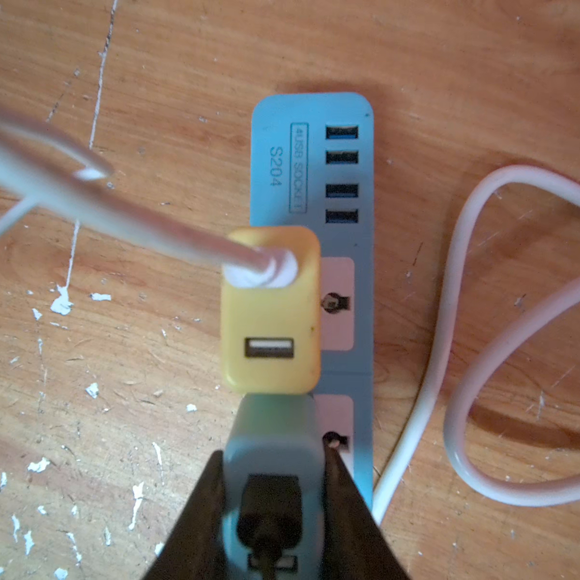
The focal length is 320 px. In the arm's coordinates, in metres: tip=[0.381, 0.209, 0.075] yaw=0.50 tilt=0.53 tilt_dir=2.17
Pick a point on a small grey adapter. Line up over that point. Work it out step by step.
Small grey adapter: at (274, 441)
Spot straight below the gripper: (277, 467)
Error right in the picture: about 0.000 m
Error up in the picture: about 0.013 m
Picture right, in the arm's axes = (cos(yaw), sin(yaw)) = (cos(0.50), sin(0.50)) = (0.878, 0.479)
Picture up, in the arm's axes = (-sin(yaw), cos(yaw)) = (-0.479, 0.878)
Move = error right * picture right + error up * picture up = 0.000 * (0.878, 0.479) + 0.013 * (-0.479, 0.878) = (-0.006, 0.011) m
Target = tip + move = (0.381, 0.209) + (-0.006, 0.011) = (0.375, 0.220) m
Length of the move = sqrt((-0.006)^2 + 0.011^2) = 0.013 m
Lined up to begin with (within 0.02 m)? 0.013 < 0.02, so yes
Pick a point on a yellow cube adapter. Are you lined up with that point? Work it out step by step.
Yellow cube adapter: at (271, 326)
Spot straight below the gripper: (277, 467)
Error right in the picture: about -0.002 m
Error up in the picture: about 0.039 m
Picture right, in the arm's axes = (cos(yaw), sin(yaw)) = (cos(0.50), sin(0.50)) = (0.878, 0.479)
Picture up, in the arm's axes = (-sin(yaw), cos(yaw)) = (-0.479, 0.878)
Move = error right * picture right + error up * picture up = -0.002 * (0.878, 0.479) + 0.039 * (-0.479, 0.878) = (-0.020, 0.033) m
Target = tip + move = (0.381, 0.209) + (-0.020, 0.033) = (0.361, 0.242) m
Length of the move = sqrt((-0.020)^2 + 0.033^2) = 0.039 m
Lined up (within 0.02 m)? 0.039 >= 0.02, so no
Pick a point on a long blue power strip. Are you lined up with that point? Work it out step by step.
Long blue power strip: at (274, 150)
Spot straight below the gripper: (277, 467)
Error right in the picture: about -0.003 m
Error up in the picture: about 0.102 m
Picture right, in the arm's axes = (cos(yaw), sin(yaw)) = (cos(0.50), sin(0.50)) = (0.878, 0.479)
Picture up, in the arm's axes = (-sin(yaw), cos(yaw)) = (-0.479, 0.878)
Move = error right * picture right + error up * picture up = -0.003 * (0.878, 0.479) + 0.102 * (-0.479, 0.878) = (-0.051, 0.088) m
Target = tip + move = (0.381, 0.209) + (-0.051, 0.088) = (0.330, 0.297) m
Length of the move = sqrt((-0.051)^2 + 0.088^2) = 0.102 m
Lined up (within 0.02 m)? 0.102 >= 0.02, so no
